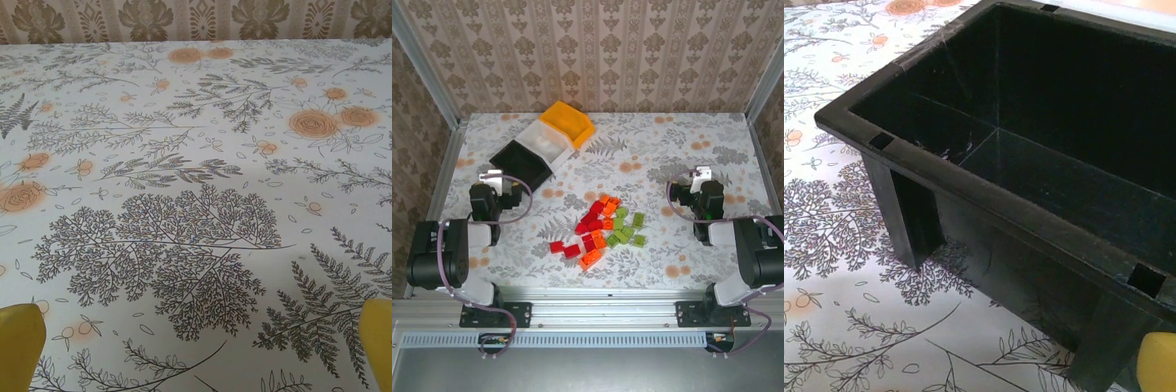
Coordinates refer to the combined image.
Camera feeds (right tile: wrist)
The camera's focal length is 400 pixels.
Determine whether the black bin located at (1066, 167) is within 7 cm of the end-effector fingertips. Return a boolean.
false
